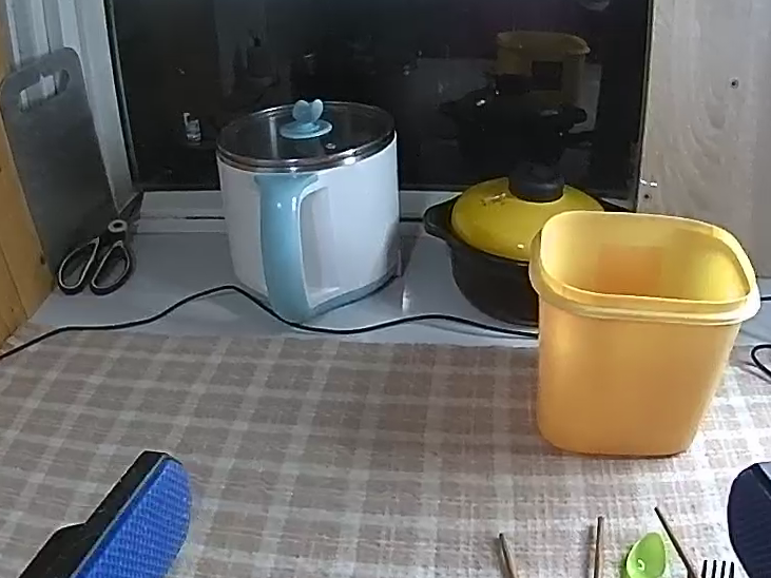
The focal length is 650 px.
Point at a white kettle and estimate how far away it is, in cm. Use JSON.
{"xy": [306, 171], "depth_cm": 51.5}
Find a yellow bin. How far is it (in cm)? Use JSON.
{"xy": [622, 319], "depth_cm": 36.2}
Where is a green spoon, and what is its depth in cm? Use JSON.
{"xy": [647, 561], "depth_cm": 35.8}
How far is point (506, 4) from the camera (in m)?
0.644
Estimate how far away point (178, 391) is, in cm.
49.0
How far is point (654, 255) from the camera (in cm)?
46.1
